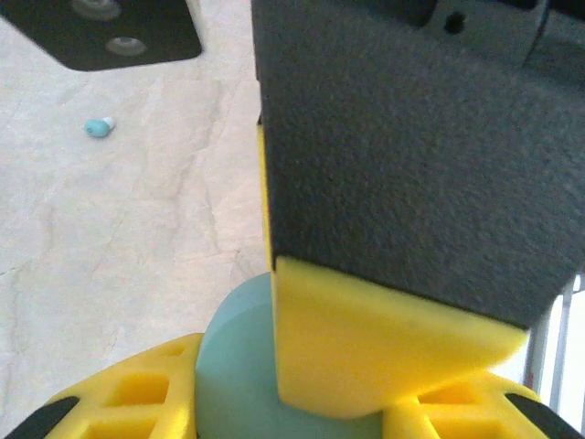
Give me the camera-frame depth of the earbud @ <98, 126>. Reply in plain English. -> It's roughly 34.9 cm from the lens.
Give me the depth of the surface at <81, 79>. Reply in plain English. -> It's roughly 38.3 cm from the lens.
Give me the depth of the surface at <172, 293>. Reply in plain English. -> It's roughly 31.1 cm from the lens.
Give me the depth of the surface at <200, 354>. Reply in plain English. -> It's roughly 7.0 cm from the lens.
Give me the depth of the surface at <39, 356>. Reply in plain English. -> It's roughly 28.1 cm from the lens.
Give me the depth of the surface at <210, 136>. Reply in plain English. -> It's roughly 37.5 cm from the lens.
